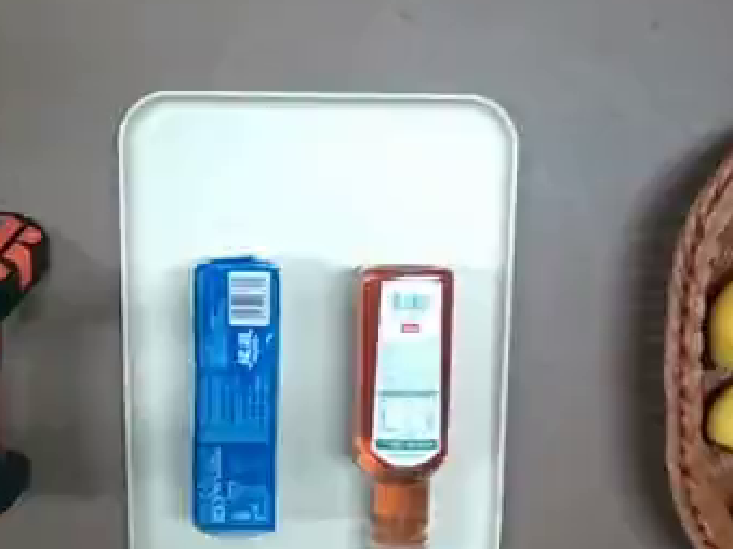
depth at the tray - 563 millimeters
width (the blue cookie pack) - 52 millimeters
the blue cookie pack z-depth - 534 millimeters
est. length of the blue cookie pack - 177 millimeters
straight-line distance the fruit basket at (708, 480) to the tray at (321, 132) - 356 millimeters
